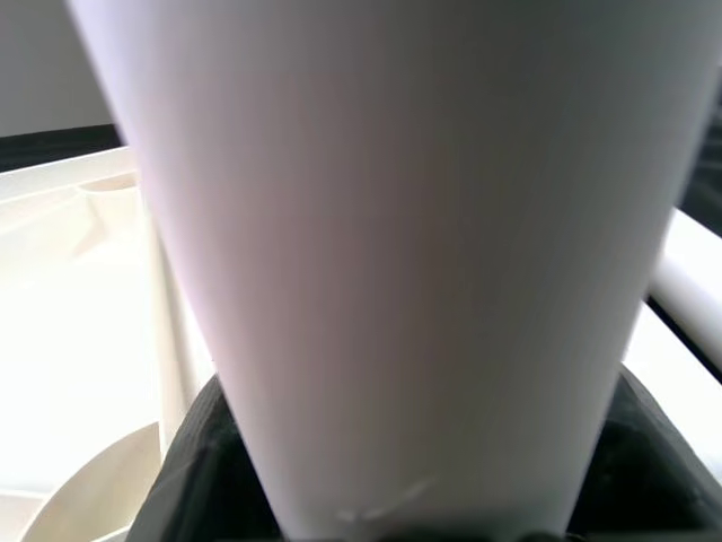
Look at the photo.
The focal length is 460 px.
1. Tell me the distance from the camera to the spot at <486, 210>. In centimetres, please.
4.4 cm
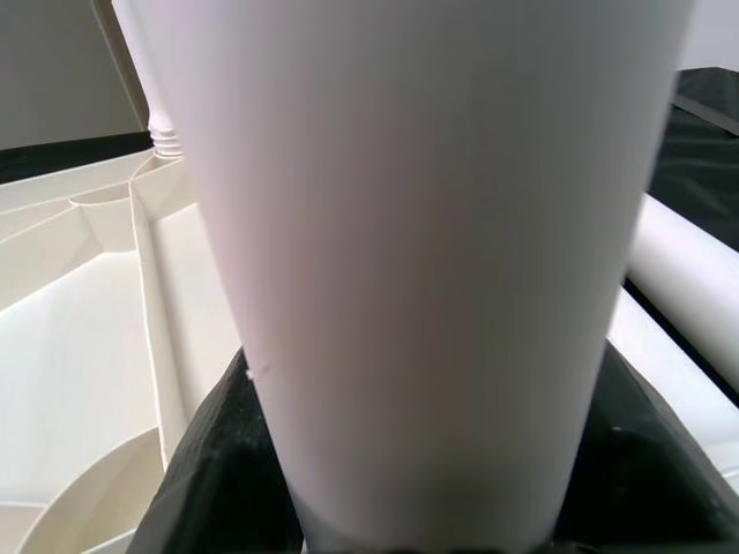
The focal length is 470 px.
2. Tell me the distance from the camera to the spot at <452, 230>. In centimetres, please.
4.7 cm
